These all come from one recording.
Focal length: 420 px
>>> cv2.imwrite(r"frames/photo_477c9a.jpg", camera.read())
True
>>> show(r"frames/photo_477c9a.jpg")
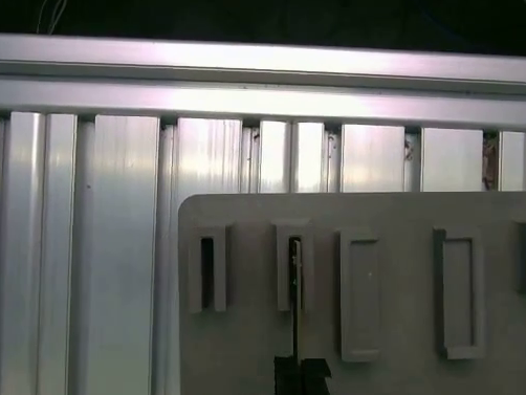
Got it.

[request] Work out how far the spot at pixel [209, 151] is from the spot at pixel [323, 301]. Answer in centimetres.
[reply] 9.0 cm
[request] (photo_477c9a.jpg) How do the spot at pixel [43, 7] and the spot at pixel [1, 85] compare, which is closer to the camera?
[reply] the spot at pixel [1, 85]
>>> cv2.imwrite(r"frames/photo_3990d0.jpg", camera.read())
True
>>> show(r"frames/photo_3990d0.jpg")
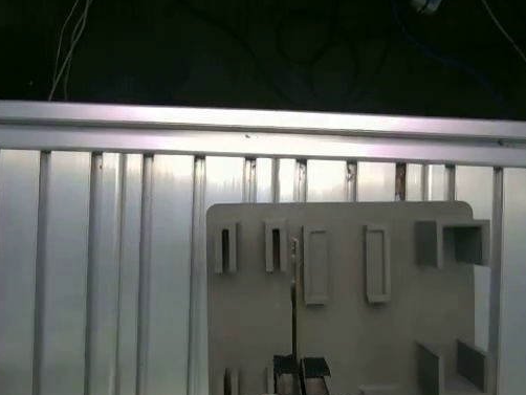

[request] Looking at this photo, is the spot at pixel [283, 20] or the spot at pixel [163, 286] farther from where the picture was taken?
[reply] the spot at pixel [283, 20]
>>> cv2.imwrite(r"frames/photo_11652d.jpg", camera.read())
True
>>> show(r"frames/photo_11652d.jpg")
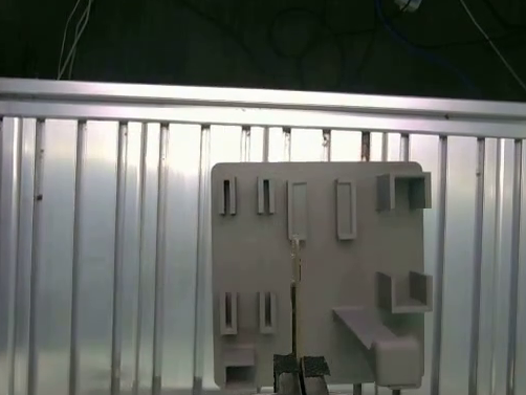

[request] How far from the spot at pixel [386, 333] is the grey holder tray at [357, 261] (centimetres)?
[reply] 11.5 cm
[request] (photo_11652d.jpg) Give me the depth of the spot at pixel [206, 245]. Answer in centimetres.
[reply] 40.6 cm
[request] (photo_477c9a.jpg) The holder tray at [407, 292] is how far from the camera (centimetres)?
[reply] 19.1 cm
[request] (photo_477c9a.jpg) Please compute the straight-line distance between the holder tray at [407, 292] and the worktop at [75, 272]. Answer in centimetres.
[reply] 15.8 cm
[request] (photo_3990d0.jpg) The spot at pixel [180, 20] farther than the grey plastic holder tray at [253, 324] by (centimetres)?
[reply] 86.6 cm
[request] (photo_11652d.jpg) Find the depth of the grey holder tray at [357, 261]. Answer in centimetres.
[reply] 40.2 cm
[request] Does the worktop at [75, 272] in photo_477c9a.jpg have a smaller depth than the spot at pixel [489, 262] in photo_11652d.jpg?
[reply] yes
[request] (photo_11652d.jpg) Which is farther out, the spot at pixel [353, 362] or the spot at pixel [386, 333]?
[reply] the spot at pixel [353, 362]
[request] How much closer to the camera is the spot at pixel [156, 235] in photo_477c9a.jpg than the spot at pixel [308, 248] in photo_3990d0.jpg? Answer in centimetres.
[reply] 10.6 cm
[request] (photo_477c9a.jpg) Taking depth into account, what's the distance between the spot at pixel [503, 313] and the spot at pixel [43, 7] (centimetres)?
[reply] 121.3 cm
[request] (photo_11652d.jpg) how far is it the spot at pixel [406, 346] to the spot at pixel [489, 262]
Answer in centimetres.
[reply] 20.7 cm
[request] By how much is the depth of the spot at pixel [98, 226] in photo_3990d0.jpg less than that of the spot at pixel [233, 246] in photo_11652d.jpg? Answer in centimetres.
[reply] 7.5 cm
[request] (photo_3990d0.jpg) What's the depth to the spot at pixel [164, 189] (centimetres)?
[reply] 32.7 cm
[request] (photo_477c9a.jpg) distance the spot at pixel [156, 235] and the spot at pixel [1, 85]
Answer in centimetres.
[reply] 10.4 cm
